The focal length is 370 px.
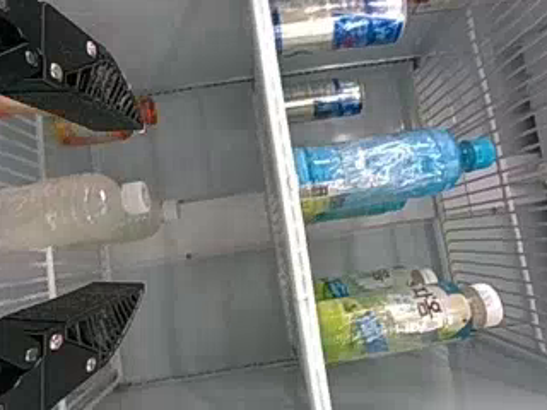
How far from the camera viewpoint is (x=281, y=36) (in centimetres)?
33.8

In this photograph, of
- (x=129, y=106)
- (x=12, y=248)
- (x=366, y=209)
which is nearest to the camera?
(x=129, y=106)

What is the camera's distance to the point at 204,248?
619mm

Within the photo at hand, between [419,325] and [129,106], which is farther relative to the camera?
[419,325]

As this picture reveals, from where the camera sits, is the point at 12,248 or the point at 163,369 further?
the point at 163,369

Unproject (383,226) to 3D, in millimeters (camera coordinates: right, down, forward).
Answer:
(187, 36, 633)

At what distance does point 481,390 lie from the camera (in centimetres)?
39.4

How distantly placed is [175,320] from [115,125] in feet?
1.684

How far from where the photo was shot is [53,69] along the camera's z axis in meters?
0.123

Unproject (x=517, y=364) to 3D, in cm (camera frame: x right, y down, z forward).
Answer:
(29.2, 19.2, 44.6)

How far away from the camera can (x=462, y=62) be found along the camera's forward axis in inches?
22.34

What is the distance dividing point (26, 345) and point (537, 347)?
1.750 ft

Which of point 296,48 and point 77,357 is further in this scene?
point 296,48

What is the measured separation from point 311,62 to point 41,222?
456 mm

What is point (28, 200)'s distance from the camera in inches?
12.32

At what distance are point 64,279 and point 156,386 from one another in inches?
8.24

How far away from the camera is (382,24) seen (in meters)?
0.346

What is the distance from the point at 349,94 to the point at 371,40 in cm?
14.0

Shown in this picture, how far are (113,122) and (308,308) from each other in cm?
18.5

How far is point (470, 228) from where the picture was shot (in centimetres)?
56.9

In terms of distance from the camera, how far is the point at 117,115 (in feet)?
0.526

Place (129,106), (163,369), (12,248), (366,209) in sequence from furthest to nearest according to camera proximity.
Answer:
(163,369), (366,209), (12,248), (129,106)

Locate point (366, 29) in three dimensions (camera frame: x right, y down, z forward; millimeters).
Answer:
(87, -165, 347)
